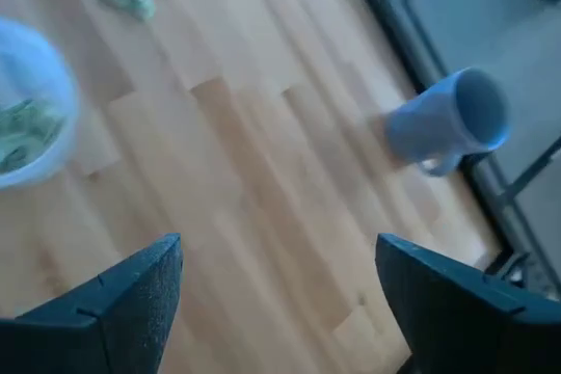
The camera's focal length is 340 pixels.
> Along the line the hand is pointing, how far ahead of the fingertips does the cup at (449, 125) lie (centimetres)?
24 cm
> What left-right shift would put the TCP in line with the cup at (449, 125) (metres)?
right by 0.19 m
